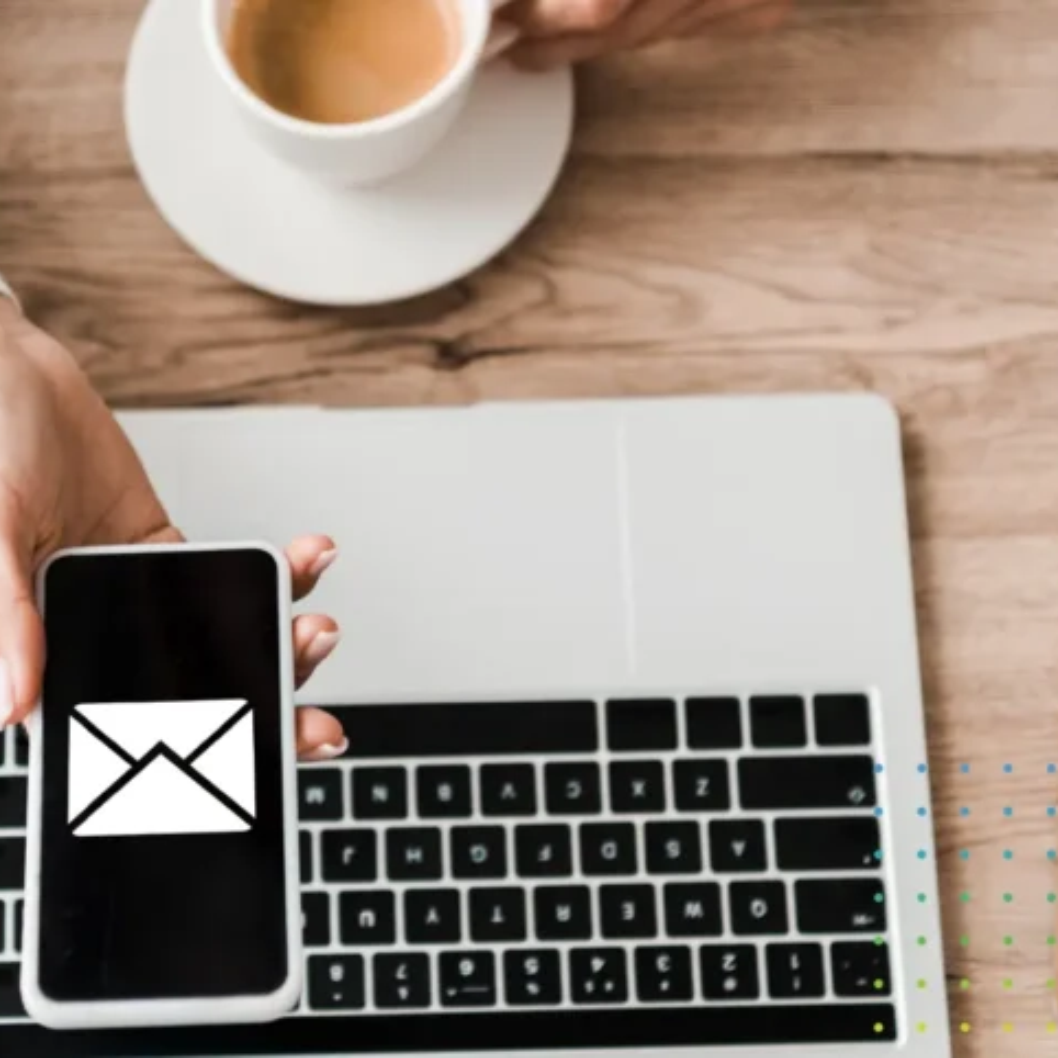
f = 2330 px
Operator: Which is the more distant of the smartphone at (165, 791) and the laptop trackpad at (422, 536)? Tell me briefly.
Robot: That's the laptop trackpad.
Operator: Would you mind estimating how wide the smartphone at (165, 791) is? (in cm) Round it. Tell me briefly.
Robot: Probably around 7 centimeters.
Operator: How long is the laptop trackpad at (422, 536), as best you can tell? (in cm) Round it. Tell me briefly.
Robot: Best guess, 16 centimeters.
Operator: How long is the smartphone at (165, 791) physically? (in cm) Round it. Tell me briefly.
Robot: Roughly 13 centimeters.
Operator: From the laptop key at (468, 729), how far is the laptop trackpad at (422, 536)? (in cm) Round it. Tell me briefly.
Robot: My estimate is 6 centimeters.
